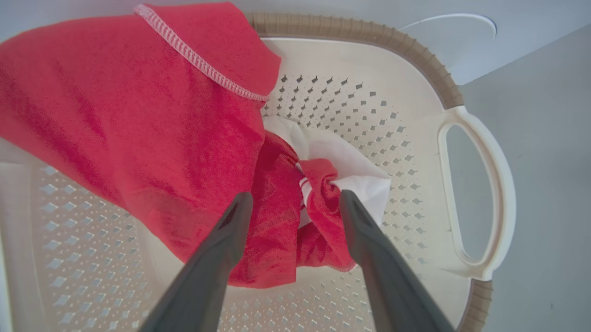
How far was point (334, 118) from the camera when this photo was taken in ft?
0.63

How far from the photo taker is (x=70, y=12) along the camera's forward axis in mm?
148

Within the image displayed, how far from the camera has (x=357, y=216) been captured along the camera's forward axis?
8.3cm

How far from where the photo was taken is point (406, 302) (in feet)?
0.18

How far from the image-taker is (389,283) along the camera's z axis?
60 mm

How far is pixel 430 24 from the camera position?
20.9 centimetres

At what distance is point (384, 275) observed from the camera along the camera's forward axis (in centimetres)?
6.3

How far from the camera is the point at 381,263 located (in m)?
0.07
